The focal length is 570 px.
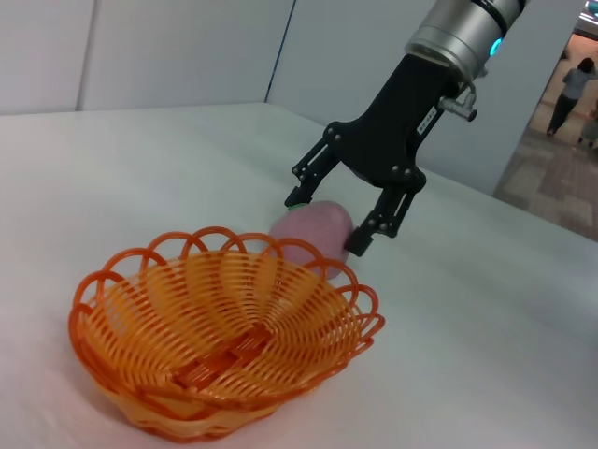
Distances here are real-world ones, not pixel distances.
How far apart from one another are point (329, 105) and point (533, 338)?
20.44 inches

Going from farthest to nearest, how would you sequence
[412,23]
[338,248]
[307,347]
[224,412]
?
[412,23] > [338,248] > [307,347] > [224,412]

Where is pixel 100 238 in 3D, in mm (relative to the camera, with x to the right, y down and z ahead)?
(-130, 8, 386)

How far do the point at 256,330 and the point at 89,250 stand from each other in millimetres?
130

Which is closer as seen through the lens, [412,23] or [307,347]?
[307,347]

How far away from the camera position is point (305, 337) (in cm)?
32.2

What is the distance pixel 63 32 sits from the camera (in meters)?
0.520

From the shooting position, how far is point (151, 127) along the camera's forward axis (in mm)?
616

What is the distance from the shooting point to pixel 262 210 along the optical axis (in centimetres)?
50.7

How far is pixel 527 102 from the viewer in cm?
77.1

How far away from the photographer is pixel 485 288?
50.9 centimetres

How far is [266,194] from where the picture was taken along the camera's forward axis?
547 mm

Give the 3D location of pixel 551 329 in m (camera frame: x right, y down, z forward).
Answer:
(0.214, 0.085, 0.475)

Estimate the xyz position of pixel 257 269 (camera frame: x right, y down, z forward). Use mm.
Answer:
(-21, 25, 336)

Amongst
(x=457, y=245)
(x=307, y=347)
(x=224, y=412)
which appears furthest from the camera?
(x=457, y=245)

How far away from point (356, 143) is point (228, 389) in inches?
7.33

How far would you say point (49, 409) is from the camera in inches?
10.06

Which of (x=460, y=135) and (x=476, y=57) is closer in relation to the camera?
(x=476, y=57)

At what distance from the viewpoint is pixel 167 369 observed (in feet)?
0.915

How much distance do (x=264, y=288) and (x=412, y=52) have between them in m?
0.183

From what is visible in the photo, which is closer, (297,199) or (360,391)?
(360,391)

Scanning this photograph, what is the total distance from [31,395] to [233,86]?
59.9cm

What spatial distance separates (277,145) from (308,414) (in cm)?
45.4
